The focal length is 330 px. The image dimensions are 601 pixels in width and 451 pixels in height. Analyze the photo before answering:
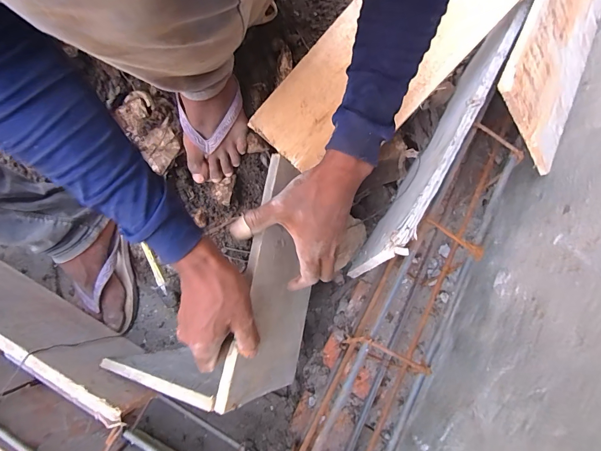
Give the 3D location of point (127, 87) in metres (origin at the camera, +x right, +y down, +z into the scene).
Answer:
(-0.258, -0.206, 0.498)

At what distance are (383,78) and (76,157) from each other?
296 millimetres

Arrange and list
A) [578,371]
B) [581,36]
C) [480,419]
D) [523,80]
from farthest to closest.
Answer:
[581,36] > [523,80] > [480,419] > [578,371]

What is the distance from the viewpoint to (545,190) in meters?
0.471

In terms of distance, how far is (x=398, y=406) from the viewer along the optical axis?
53.3 cm

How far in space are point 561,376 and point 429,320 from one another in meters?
0.289

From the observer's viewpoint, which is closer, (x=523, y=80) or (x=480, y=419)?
(x=480, y=419)

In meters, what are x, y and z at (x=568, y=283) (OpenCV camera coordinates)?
(0.269, 0.058, 0.335)

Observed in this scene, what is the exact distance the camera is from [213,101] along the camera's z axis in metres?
0.508

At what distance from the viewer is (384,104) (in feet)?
1.164

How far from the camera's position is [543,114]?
458 mm

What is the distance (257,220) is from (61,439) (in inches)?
15.00

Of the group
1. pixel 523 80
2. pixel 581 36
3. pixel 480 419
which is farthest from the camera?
pixel 581 36

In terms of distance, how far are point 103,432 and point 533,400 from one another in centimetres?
54.5

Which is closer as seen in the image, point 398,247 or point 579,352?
point 579,352

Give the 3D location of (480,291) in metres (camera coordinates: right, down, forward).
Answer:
(0.268, 0.098, 0.498)

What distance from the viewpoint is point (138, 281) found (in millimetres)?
609

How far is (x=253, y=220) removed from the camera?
0.361 metres

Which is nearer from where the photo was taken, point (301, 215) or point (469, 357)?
point (301, 215)

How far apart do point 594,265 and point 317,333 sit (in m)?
0.418

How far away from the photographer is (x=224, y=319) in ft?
1.108

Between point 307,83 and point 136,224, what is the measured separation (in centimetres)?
35.3

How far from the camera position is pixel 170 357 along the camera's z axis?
0.484 m
